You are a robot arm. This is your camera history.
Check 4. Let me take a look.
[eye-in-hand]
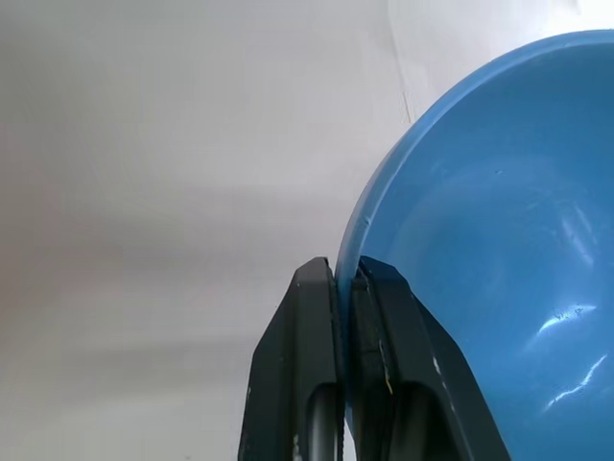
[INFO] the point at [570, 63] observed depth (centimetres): 9.0
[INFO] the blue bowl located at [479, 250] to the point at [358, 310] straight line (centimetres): 6.9
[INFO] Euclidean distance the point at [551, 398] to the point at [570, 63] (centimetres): 11.2
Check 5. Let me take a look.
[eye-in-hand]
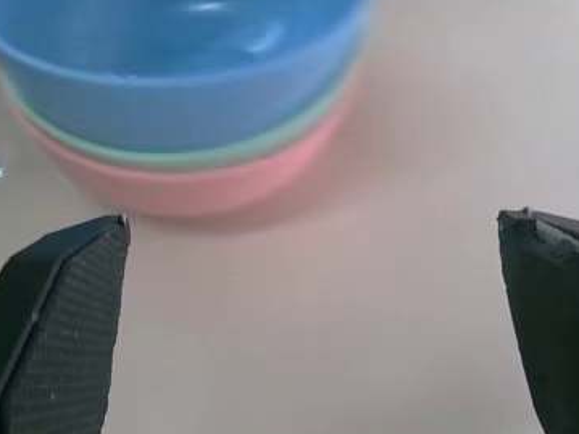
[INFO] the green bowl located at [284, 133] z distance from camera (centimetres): 21.5
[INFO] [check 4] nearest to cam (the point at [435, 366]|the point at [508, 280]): point at [435, 366]
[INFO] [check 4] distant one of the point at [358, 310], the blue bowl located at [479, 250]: blue bowl located at [479, 250]
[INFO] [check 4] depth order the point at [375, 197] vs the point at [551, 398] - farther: point at [551, 398]
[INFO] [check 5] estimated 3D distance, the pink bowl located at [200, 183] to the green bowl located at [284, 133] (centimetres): 3.3
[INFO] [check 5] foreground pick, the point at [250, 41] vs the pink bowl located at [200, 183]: pink bowl located at [200, 183]
